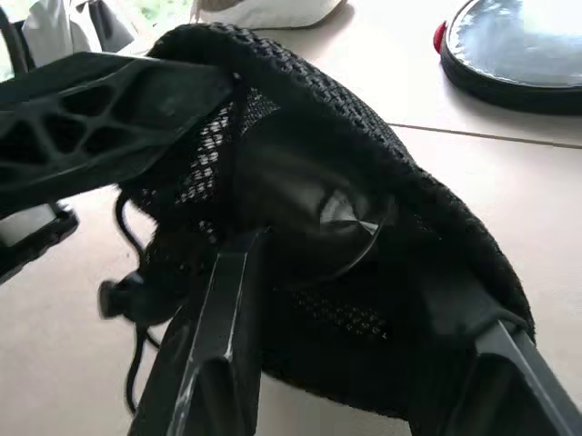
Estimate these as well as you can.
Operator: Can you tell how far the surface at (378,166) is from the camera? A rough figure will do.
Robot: The distance between the lens and the surface at (378,166) is 0.07 meters.
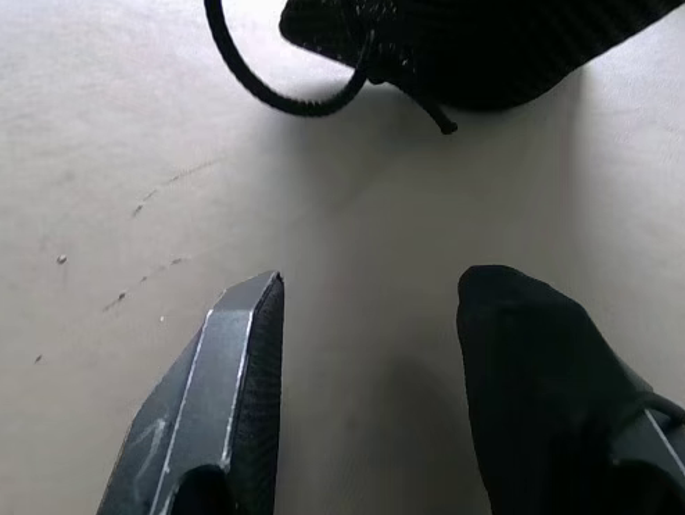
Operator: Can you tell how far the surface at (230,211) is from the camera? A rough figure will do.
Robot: The distance between the lens and the surface at (230,211) is 0.13 meters.
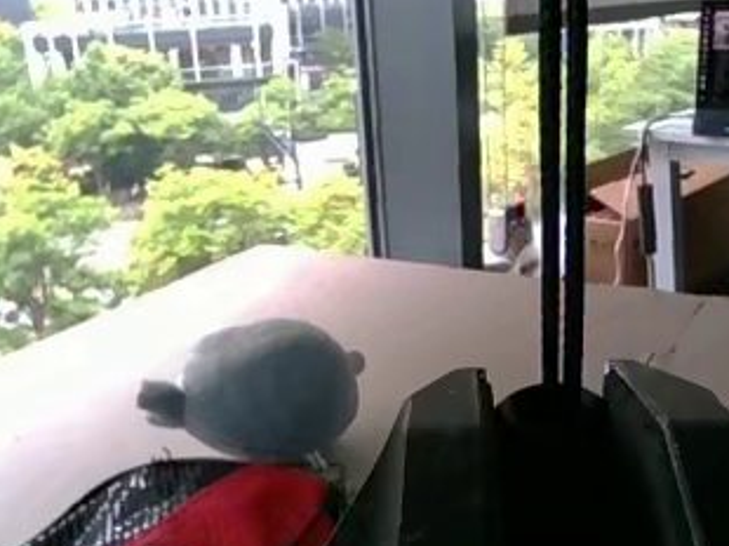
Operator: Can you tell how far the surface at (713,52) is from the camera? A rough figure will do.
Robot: The distance between the lens and the surface at (713,52) is 1.05 meters.
